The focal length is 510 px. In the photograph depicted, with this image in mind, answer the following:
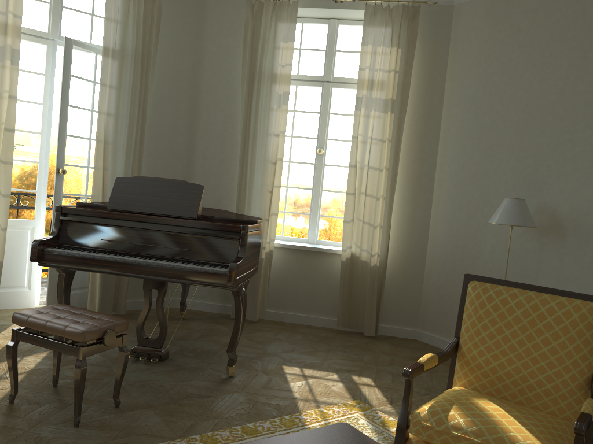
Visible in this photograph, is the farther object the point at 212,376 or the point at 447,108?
the point at 447,108

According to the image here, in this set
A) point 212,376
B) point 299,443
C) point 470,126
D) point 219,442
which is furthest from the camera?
point 470,126

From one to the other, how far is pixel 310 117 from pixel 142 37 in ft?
6.39

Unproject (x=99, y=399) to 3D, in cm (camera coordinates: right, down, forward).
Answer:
(-125, 113, 325)

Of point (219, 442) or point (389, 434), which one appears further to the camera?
point (389, 434)

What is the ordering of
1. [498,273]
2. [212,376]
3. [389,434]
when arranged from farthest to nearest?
[498,273] → [212,376] → [389,434]

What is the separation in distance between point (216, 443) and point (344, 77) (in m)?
4.20

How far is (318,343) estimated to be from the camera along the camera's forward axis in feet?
16.3

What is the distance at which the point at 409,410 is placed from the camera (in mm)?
2249

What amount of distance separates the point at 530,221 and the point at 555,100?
3.61 ft

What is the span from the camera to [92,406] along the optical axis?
3.14m

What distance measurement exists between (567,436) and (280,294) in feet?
12.4

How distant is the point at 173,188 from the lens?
12.8 ft

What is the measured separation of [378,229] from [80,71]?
11.1 feet

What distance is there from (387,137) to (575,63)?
5.78 ft

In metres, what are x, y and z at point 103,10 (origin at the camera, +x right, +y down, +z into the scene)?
(-2.01, -2.21, 5.35)

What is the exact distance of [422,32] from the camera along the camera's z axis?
5.31 meters

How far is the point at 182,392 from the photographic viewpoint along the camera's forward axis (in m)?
3.49

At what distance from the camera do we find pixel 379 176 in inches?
206

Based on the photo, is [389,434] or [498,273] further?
[498,273]

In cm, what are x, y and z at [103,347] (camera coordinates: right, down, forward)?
(-112, 73, 299)

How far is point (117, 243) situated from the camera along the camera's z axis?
12.5ft

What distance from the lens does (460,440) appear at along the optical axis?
2.04m
